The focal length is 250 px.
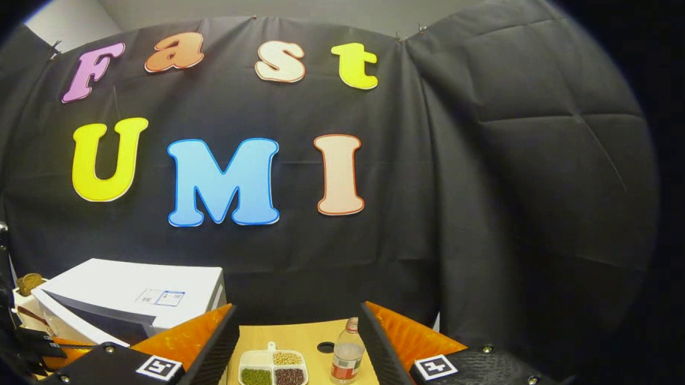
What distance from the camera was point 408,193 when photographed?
85.7 centimetres

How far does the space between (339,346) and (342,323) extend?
0.303m

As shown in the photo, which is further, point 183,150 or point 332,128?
point 332,128

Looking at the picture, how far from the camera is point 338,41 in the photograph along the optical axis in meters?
0.861

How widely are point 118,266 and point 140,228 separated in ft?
0.637

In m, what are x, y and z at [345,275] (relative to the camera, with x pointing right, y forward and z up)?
(0.017, 0.789, -0.325)

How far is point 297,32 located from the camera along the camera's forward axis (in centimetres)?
79.4

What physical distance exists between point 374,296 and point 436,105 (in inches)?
33.43

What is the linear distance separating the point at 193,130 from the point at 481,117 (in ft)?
2.958

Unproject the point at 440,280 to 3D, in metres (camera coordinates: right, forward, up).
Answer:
(0.328, 0.684, -0.308)

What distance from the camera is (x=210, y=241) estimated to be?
0.630 m

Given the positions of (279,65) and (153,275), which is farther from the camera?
(279,65)

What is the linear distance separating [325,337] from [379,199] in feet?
1.784

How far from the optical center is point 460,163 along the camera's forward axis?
2.383 ft

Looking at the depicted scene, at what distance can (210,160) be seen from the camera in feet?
2.113

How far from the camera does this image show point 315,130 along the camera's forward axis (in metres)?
0.782

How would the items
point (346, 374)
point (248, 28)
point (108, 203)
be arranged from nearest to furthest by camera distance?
point (346, 374)
point (108, 203)
point (248, 28)

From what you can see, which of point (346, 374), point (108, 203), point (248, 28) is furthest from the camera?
point (248, 28)

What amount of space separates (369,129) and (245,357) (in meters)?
0.899

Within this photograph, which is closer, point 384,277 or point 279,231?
point 279,231

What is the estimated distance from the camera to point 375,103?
88.5cm

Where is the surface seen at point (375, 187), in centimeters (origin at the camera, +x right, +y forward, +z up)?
(11.6, 84.7, 2.2)

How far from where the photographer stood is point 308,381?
14.40 inches
